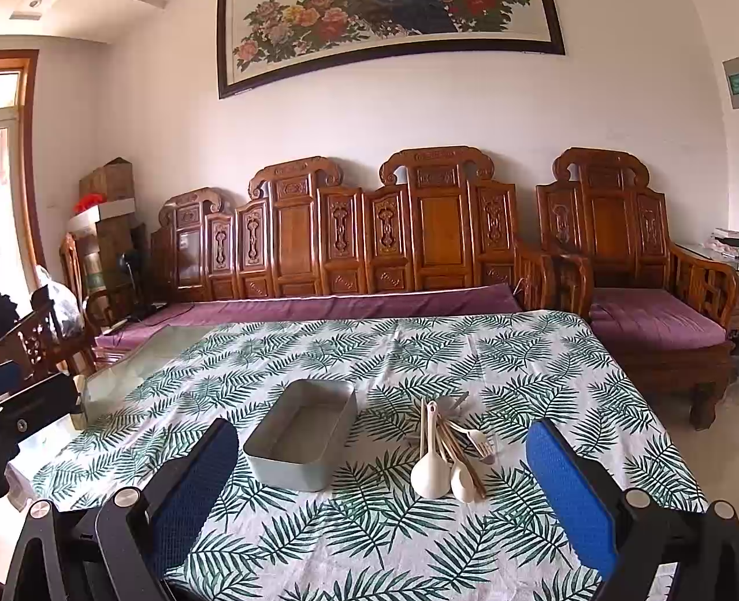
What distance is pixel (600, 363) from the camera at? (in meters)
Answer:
~0.62 m
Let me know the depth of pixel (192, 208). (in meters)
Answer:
~1.87 m
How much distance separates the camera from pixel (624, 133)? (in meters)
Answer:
~1.27 m
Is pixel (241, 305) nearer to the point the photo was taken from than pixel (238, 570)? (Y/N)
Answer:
N
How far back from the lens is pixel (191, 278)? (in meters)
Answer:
~1.92 m
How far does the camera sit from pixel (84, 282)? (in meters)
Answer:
~1.60 m
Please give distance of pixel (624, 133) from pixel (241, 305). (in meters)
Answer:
~2.09 m
